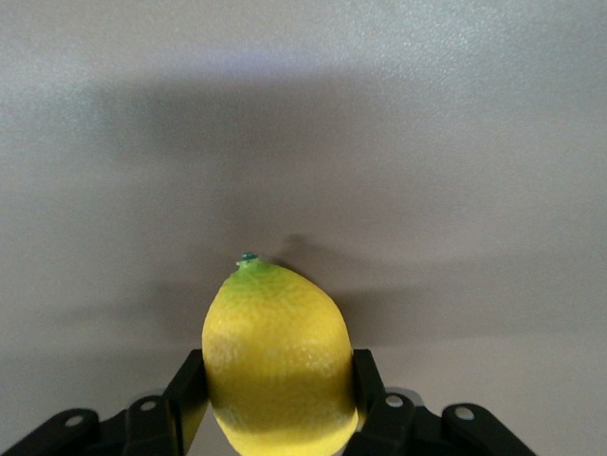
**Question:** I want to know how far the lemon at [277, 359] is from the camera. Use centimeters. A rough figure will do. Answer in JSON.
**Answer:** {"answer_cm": 13}

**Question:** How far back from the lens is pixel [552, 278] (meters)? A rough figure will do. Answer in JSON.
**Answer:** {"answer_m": 0.17}

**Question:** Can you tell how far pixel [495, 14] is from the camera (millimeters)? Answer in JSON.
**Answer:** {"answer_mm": 129}

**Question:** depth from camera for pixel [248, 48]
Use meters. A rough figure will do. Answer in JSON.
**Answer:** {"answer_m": 0.14}

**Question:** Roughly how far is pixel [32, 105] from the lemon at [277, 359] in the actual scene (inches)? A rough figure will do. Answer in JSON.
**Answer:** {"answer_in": 6}

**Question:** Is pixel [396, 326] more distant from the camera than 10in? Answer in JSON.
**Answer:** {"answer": false}

